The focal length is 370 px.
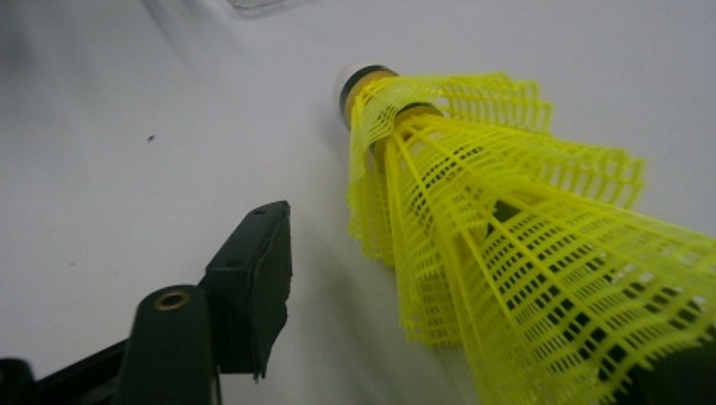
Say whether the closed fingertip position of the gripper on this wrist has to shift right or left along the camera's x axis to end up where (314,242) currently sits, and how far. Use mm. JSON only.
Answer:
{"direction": "left", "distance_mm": 23}

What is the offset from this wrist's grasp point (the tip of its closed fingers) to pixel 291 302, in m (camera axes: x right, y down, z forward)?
(-0.029, 0.025, 0.001)

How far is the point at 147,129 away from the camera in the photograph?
0.15m

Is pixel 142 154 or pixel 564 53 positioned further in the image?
pixel 564 53

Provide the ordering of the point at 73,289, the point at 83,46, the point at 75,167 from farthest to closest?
the point at 83,46, the point at 75,167, the point at 73,289

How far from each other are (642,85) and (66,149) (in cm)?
26.2

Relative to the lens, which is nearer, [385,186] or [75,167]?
[385,186]

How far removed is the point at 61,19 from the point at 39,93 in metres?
0.06

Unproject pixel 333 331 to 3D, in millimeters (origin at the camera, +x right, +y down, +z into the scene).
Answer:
(-7, 38, 109)

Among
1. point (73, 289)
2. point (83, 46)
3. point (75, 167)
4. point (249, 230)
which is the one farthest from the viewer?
point (83, 46)

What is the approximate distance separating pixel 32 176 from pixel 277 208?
0.11 metres

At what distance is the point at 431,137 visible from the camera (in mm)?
91

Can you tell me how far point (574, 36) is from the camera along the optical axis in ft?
0.67

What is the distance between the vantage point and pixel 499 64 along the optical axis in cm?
18.6

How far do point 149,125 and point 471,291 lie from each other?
0.15 metres

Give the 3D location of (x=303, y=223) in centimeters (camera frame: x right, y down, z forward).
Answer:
(-1.9, 0.8, 13.0)

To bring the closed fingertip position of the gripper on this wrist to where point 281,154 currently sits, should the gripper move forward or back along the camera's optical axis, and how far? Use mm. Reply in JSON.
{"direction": "forward", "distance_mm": 35}

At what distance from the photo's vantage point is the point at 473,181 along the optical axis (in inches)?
2.95

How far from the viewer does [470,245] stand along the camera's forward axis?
0.07 meters

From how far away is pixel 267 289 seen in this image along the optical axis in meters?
0.08

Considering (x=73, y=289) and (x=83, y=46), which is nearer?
(x=73, y=289)

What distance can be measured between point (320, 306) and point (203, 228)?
5.0 cm

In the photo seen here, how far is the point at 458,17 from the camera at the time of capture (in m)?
0.21

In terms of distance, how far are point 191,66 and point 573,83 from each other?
18.8 cm

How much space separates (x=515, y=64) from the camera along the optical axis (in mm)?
187

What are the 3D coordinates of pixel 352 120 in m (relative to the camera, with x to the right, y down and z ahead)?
(-0.002, -0.028, 0.125)

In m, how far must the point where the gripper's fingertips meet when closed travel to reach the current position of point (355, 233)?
0.02
